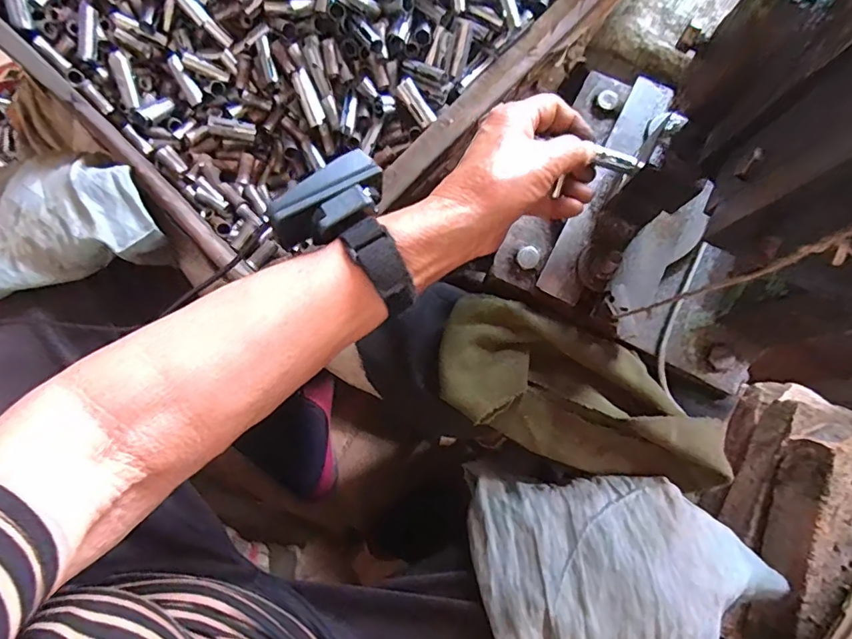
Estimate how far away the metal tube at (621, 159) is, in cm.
33.9
